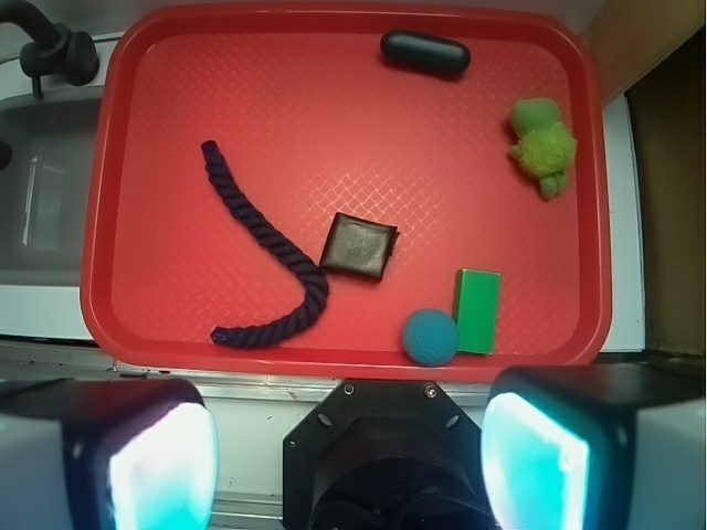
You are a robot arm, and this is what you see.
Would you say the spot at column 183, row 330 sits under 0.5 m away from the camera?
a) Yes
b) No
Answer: a
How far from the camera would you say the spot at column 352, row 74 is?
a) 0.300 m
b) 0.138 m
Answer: a
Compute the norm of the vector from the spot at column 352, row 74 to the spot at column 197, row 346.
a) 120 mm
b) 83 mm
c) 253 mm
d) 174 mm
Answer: c
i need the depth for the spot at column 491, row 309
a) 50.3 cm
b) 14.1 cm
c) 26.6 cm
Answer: c
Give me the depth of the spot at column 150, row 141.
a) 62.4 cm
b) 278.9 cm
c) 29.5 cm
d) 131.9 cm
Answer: c
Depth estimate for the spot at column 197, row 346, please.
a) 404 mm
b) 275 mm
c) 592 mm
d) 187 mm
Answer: b
